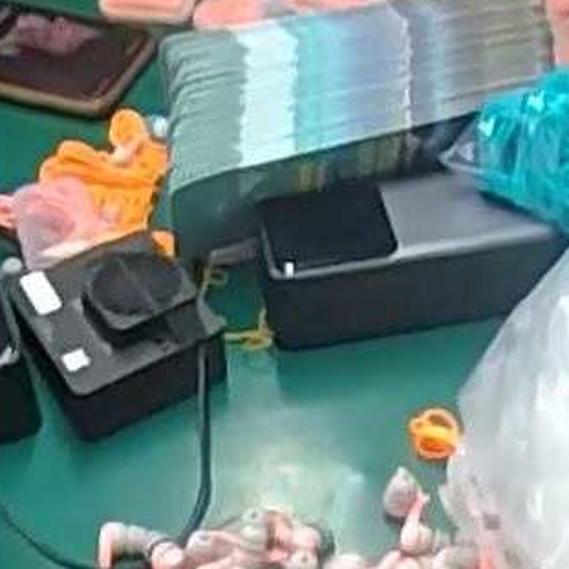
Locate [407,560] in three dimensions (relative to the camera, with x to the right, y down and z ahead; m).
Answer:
(0.047, 0.105, 0.488)

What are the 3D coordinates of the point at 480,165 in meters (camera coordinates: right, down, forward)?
(0.084, -0.051, 0.556)

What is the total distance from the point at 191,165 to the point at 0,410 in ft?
0.43

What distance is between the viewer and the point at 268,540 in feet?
1.64

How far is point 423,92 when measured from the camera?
57.4 centimetres

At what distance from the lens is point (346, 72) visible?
59.2 centimetres

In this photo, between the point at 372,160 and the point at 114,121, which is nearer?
the point at 372,160

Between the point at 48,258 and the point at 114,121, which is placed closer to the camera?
the point at 48,258

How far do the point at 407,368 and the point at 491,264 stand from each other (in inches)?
2.32

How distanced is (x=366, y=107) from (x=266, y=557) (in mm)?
205

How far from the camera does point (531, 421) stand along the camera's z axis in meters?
0.40

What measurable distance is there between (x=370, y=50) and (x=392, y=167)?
0.188ft

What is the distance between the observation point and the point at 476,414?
45.7 cm

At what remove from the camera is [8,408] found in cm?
53.9

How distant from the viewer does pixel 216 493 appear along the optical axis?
21.35 inches

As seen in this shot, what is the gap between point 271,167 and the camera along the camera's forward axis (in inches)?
22.35

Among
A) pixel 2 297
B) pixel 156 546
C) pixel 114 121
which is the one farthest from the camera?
pixel 114 121

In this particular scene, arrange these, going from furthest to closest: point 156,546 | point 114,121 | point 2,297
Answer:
point 114,121 → point 2,297 → point 156,546

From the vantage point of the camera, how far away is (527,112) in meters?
0.54

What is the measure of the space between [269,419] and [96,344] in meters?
0.08

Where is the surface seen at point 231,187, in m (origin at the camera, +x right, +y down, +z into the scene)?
(-0.023, -0.042, 0.564)

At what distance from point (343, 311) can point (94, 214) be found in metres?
0.13
